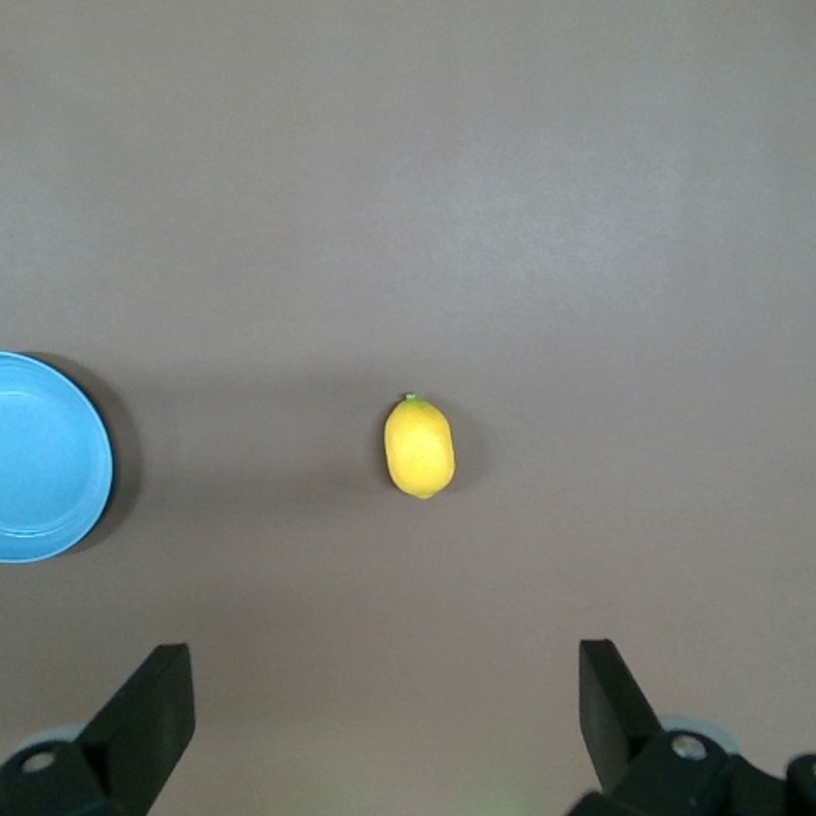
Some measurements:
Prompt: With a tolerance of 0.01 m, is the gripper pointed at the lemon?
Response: no

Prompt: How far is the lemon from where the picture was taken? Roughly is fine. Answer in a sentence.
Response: It's about 0.55 m away.

